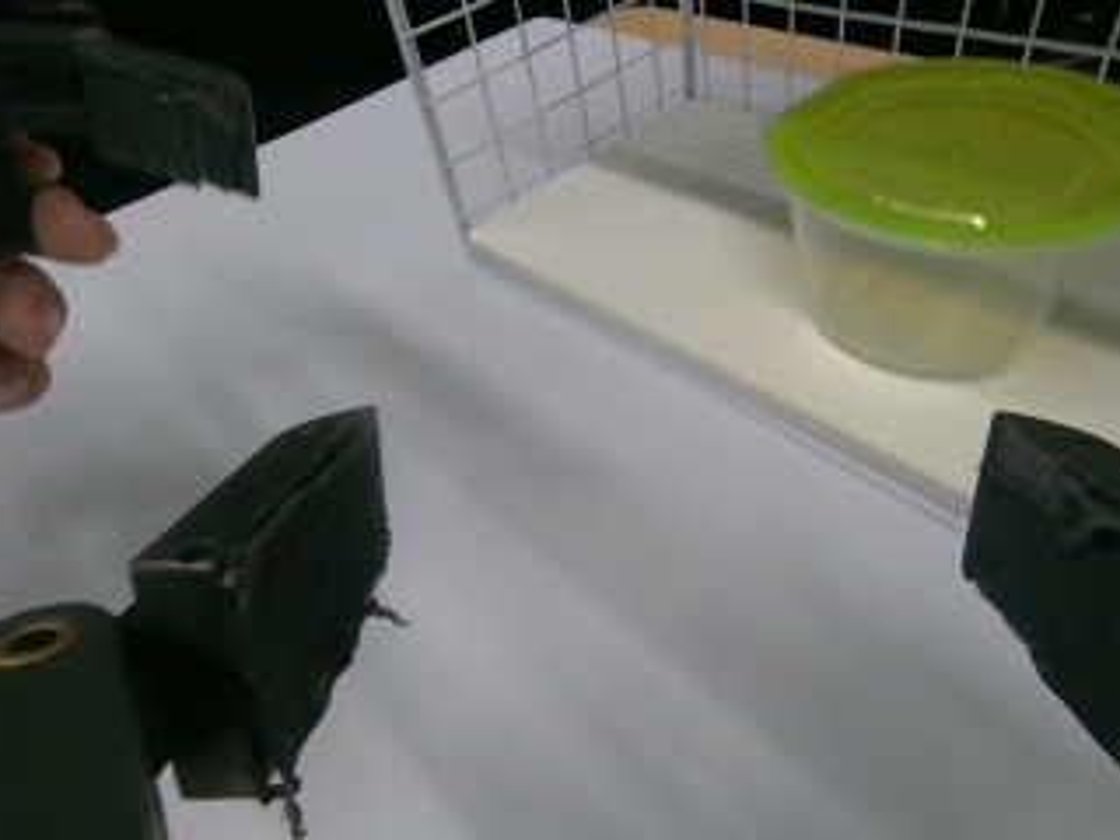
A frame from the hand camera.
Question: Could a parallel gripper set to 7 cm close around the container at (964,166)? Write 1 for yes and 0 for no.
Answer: 0

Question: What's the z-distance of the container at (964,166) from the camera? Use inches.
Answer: 8.7 in

